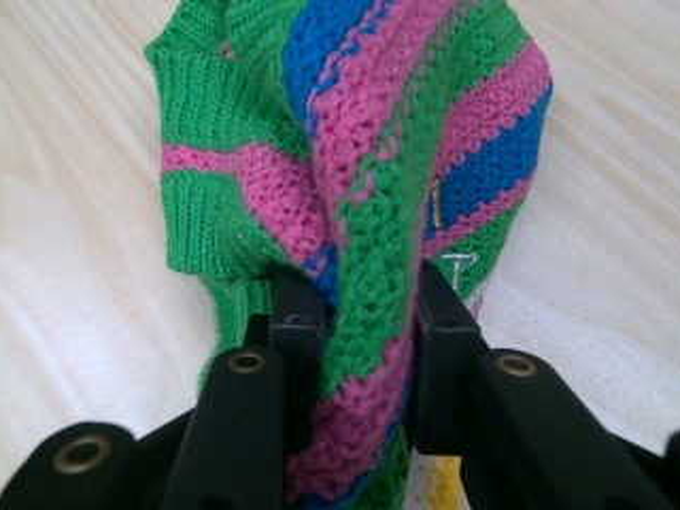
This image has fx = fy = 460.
How far from the camera would you say the spot at pixel [75, 324] is, in mm? Tell me briefly.
145 millimetres, roughly.
Need the closer of the spot at pixel [319, 462] and the spot at pixel [674, 213] to the camera. Tell me briefly.
The spot at pixel [319, 462], I think.
Tell me which of the spot at pixel [636, 421] and the spot at pixel [56, 45] is more distant from the lens. Tell me briefly.
The spot at pixel [56, 45].
